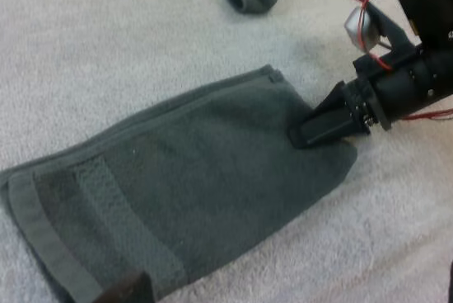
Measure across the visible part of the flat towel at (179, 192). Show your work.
Physical size ≈ 20.9 cm
Endpoints: (35, 255), (290, 144)
Size in the image = √((290 − 35)² + (255 − 144)²) = 278 px
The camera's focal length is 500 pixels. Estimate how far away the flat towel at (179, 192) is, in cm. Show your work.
Depth = focal length × physical size ÷ size in the image = 500 × 20.9 ÷ 278 = 37.6 cm
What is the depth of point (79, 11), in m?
0.411
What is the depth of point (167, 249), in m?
0.337
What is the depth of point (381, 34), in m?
0.420
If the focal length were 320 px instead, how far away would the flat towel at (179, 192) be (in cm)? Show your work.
Depth = focal length × physical size ÷ size in the image = 320 × 20.9 ÷ 278 = 24.1 cm
